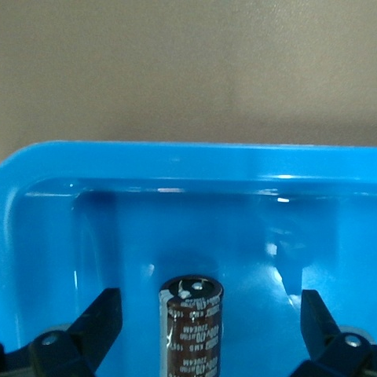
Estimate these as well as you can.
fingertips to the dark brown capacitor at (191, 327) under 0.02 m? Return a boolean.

false

